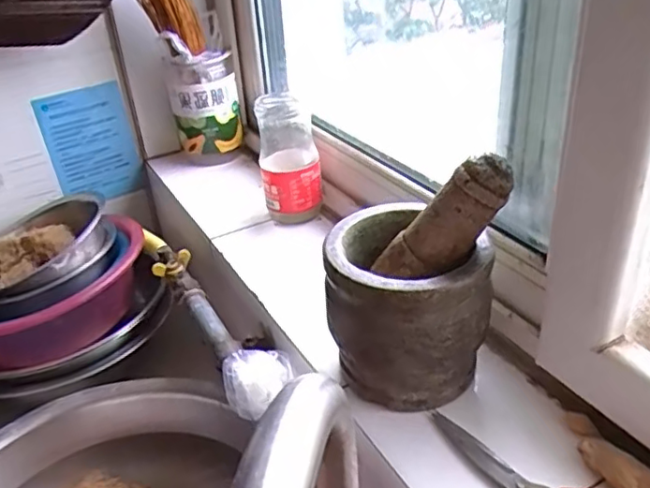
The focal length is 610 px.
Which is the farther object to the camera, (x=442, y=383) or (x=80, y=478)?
(x=80, y=478)

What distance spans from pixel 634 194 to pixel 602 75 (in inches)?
2.33

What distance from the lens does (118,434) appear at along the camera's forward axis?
56.0 cm

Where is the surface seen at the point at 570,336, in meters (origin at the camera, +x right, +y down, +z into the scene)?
(0.146, 0.055, 0.367)

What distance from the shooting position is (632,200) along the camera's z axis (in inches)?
11.83

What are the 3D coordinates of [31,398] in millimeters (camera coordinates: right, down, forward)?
(-289, 152, 595)

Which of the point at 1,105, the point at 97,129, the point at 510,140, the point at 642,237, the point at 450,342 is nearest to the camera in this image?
the point at 642,237

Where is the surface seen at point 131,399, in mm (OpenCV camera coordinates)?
(-180, 144, 564)

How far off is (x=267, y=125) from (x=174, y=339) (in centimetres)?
24.6

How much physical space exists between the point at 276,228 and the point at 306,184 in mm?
67

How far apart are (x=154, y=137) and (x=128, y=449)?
0.457 m

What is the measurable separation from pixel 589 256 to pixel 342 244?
14.8 centimetres

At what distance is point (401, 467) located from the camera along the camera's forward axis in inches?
14.27

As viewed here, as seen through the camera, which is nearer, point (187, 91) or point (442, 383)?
point (442, 383)

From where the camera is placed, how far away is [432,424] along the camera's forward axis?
0.388 meters

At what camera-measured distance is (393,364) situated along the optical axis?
0.374 meters

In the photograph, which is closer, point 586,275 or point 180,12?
point 586,275

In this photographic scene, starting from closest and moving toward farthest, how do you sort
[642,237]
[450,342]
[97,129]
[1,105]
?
1. [642,237]
2. [450,342]
3. [1,105]
4. [97,129]

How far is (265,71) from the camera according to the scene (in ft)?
2.522

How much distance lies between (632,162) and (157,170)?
25.49 inches

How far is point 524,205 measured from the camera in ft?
1.524

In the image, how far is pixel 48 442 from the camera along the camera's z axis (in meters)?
0.546

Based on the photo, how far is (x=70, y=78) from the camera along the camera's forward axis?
735 mm
